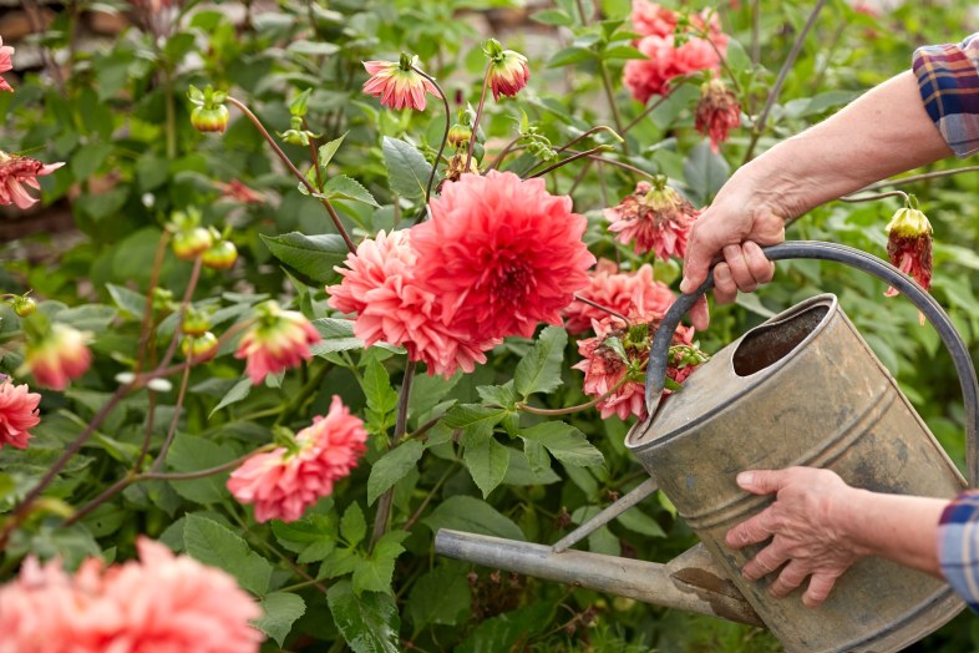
(1) Is the watering can handle near x=866, y=267's width under 0.4 meters? True or false?
Solution: true
(2) Checking: how far is the dahlia stem near x=294, y=170 from my camera right now? A rough figure will do.
Solution: 1.5 meters
(3) Find the distance between the dahlia stem near x=294, y=170 and the watering can spout near x=612, y=573. A rough figure will do.
Solution: 0.5 meters
(4) distance from camera to the metal watering can near x=775, y=429? A rough figure will do.
Solution: 1.4 meters
(5) camera to the watering can spout distance pls
A rough figure will do.
Solution: 1.5 meters
